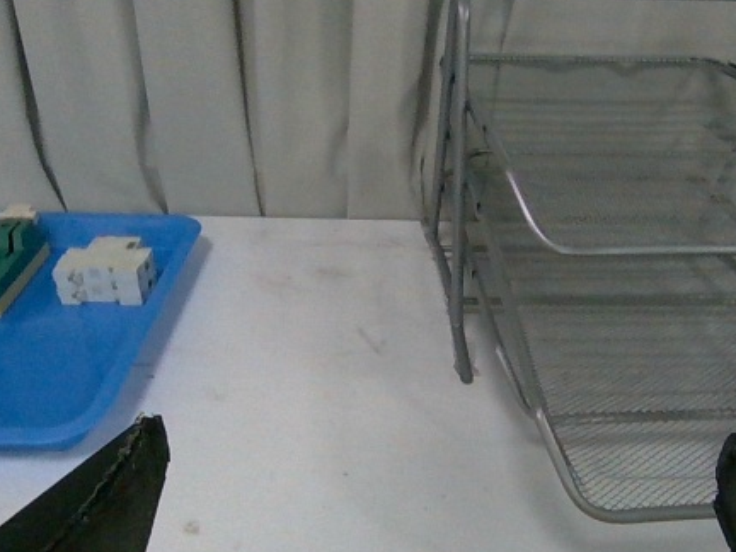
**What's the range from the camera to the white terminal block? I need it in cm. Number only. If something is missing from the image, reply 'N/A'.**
56.7

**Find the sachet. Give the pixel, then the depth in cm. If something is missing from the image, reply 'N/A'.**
N/A

